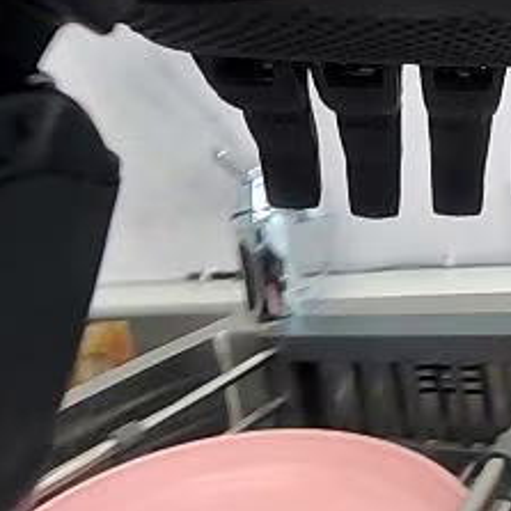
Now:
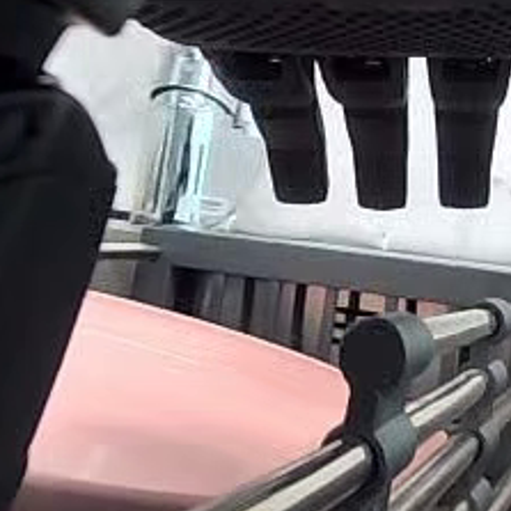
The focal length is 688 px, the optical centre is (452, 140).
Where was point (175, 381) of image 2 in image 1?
out of view
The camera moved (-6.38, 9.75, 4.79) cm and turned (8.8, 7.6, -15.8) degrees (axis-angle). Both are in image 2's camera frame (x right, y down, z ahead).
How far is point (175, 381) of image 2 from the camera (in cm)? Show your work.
In image 1: out of view, so can't triangulate
Depth ≈ 17.7 cm
